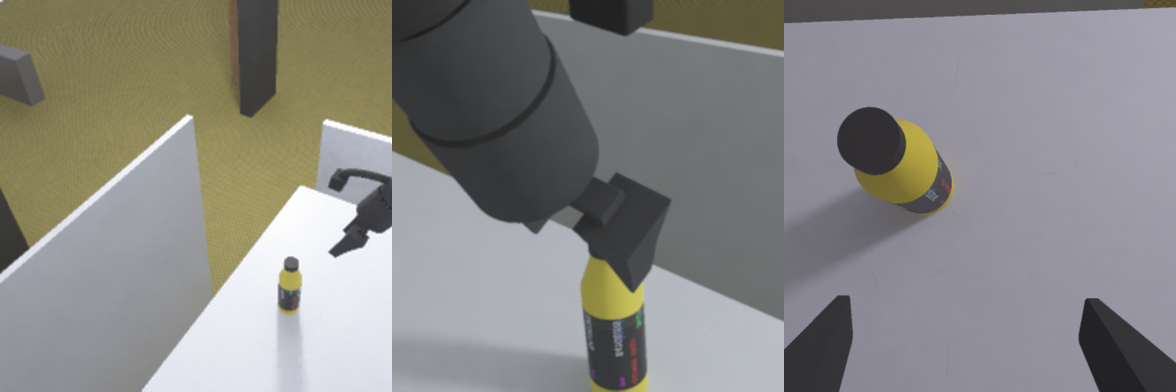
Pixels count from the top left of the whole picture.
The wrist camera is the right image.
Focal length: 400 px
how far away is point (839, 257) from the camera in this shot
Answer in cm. Point (839, 257) appears at a camera distance of 32.1cm.
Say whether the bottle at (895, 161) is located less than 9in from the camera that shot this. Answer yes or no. Yes
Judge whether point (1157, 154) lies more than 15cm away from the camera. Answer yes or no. Yes
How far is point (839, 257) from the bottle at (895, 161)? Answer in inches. The 3D distance between point (839, 257) and the bottle at (895, 161) comes to 6.7in.
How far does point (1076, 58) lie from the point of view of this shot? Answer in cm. The camera is separated from point (1076, 58) by 33.4cm.
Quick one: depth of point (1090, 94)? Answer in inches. The z-distance from the camera to point (1090, 94) is 13.0in.
